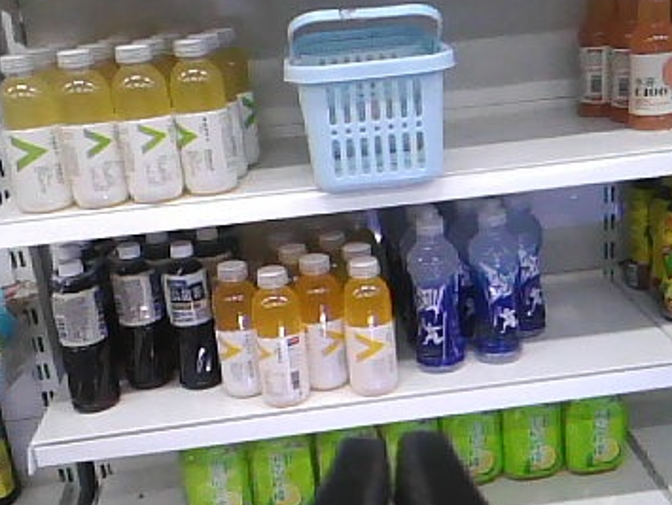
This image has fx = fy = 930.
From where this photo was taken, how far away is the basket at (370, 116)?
98 centimetres
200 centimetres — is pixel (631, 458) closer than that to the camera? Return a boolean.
True
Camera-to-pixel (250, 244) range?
132 centimetres
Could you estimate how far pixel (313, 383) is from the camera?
115 centimetres
